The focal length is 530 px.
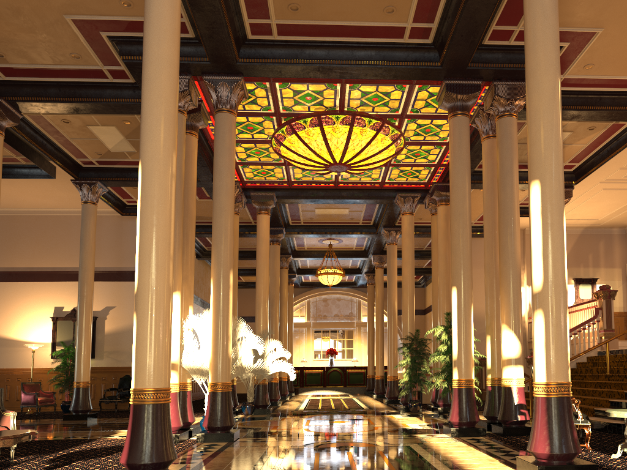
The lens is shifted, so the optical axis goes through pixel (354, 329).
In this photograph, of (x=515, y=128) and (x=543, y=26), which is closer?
(x=543, y=26)

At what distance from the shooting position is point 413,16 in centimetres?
774

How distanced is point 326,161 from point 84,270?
21.7 feet

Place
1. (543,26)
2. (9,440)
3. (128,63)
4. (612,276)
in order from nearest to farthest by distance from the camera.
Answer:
(9,440) → (543,26) → (128,63) → (612,276)

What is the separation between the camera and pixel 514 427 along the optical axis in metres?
8.46

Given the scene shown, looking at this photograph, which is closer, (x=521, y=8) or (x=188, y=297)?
(x=521, y=8)

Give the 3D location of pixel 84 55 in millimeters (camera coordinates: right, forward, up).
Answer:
(-4420, 8572, 4421)

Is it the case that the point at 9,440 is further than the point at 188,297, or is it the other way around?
the point at 188,297

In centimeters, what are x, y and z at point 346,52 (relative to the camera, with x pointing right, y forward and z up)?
(-20, 840, 438)

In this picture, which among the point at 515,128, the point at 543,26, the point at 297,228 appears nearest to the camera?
the point at 543,26

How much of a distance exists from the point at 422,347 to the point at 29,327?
12139 mm

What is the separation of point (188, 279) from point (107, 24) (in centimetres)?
399

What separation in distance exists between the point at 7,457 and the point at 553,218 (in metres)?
7.27

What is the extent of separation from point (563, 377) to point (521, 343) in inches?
142

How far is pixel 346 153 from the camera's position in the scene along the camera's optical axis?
11.2 m

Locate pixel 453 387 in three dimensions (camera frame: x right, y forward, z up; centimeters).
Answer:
(162, 871, -95)

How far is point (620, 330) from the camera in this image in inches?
775

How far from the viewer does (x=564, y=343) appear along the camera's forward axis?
5.24 meters

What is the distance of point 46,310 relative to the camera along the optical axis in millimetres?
16485

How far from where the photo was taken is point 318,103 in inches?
400

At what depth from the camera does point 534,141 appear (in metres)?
5.47

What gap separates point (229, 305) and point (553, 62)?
558 cm

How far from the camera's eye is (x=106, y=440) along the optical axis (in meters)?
8.62
